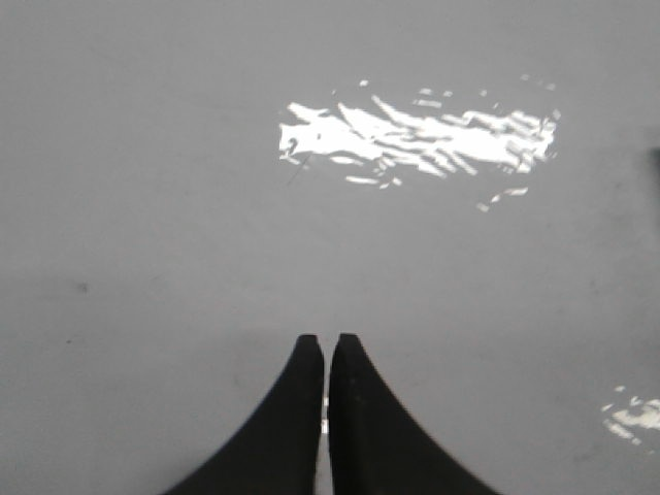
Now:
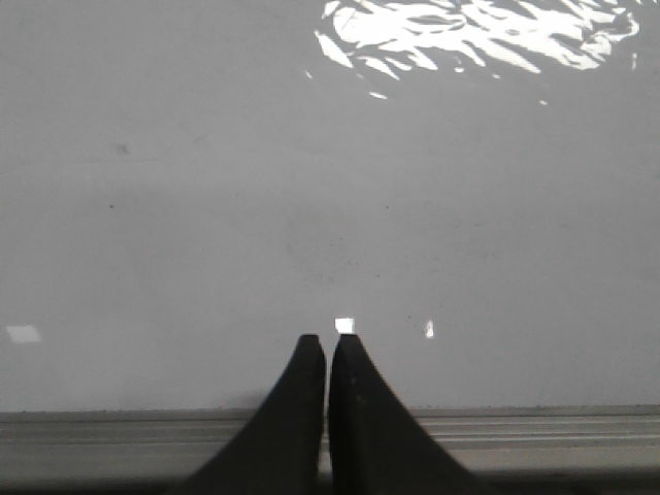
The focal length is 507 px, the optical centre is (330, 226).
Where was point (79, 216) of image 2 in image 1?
[34, 351]
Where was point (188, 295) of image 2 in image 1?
[134, 429]
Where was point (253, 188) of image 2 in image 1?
[203, 321]
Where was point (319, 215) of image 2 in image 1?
[264, 346]
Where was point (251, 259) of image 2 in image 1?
[198, 391]
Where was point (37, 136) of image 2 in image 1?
[0, 275]
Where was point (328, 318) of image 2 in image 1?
hidden
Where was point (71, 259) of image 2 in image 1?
[22, 395]
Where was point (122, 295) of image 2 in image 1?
[69, 431]
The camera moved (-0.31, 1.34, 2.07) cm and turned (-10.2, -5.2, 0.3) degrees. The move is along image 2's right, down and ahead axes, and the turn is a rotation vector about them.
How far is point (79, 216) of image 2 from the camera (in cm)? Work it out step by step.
Same point in image 1: (34, 351)
Lens distortion: small
Corrected for the turn = (34, 351) rotated by (10.2, 5.2, -0.3) degrees = (100, 256)
Disparity in y = 256 - 216 = 40 px
Pixels from centre = 256 - 226 = 30 px
Depth = (focal length * move down - pixels from centre * move ahead) / disparity = (507 * 1.34 - 30 * 2.07) / 40 = (679.38 - 62.1) / 40 = 617.28 / 40 = 15.4 cm
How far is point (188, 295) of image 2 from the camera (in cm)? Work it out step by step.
Same point in image 1: (134, 429)
Lens distortion: small
Corrected for the turn = (134, 429) rotated by (10.2, 5.2, -0.3) degrees = (195, 327)
Disparity in y = 327 - 295 = 32 px
Pixels from centre = 327 - 226 = 101 px
Depth = (focal length * move down - pixels from centre * move ahead) / disparity = (507 * 1.34 - 101 * 2.07) / 32 = (679.38 - 209.07) / 32 = 470.31 / 32 = 14.7 cm
